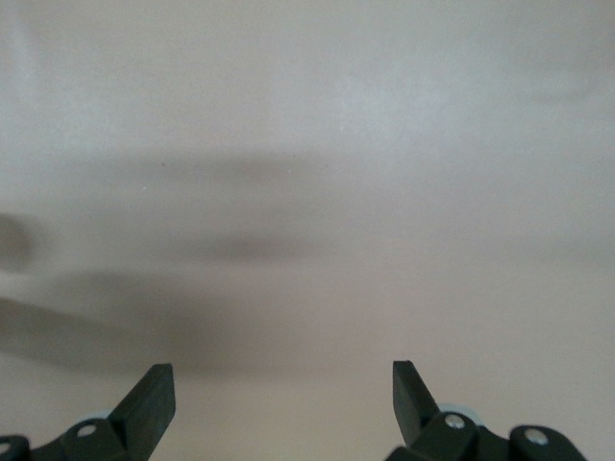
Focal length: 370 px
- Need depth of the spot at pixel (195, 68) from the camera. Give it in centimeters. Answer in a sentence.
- The spot at pixel (195, 68) sits 44 cm from the camera.
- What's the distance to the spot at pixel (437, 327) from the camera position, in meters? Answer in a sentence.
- The depth of the spot at pixel (437, 327) is 0.51 m.
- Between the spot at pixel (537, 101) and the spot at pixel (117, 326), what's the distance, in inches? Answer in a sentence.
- As the crow flies, the spot at pixel (537, 101) to the spot at pixel (117, 326) is 24 in.
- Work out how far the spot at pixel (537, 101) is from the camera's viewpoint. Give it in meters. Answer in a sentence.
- The spot at pixel (537, 101) appears at a camera distance of 0.43 m.
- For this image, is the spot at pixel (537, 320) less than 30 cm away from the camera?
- no
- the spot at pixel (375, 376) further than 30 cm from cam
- yes
